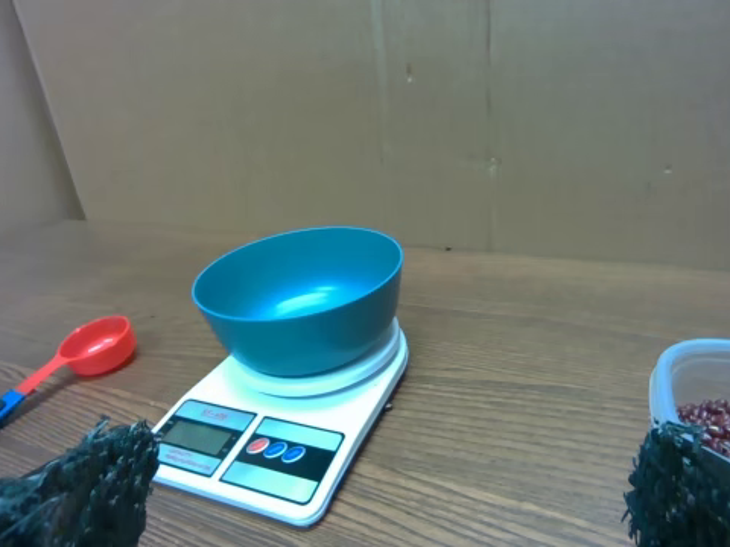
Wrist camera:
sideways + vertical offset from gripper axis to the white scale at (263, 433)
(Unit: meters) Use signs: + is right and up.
[-0.098, -0.177]
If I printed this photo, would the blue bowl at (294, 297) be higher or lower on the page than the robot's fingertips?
higher
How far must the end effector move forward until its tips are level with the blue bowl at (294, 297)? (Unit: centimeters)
34.4
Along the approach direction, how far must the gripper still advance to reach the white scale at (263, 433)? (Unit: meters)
0.195
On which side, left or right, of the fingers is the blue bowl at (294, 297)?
left
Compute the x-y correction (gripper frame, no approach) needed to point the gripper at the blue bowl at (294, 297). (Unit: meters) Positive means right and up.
[-0.103, -0.147]
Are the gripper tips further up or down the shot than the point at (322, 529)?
up
